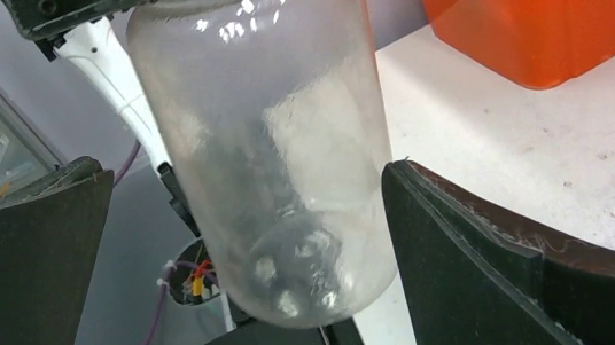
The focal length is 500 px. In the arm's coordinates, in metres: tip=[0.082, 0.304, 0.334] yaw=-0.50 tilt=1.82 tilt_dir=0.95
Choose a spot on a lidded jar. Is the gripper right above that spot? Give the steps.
Lidded jar: at (265, 119)
Where the gripper would land: (244, 167)
Offset right in the image ≈ 0.014 m
Offset up in the image ≈ -0.005 m (as if seen from straight overhead; perspective puts the point's pixel above the landing spot)
Image right, in the arm's axes = (cos(yaw), sin(yaw)) = (cos(-0.50), sin(-0.50)) = (0.878, -0.479)
Image up, in the arm's axes = (-sin(yaw), cos(yaw)) = (0.479, 0.878)
Move = offset right × image right + offset up × image up = 0.014 × (0.878, -0.479) + (-0.005) × (0.479, 0.878) = (0.010, -0.011) m
Target = tip + move = (0.082, 0.304) + (0.010, -0.011) = (0.092, 0.293) m
Length of the move = √(0.010² + (-0.011)²) = 0.015 m
Lined up (within 0.02 m)? 0.015 < 0.02, so yes
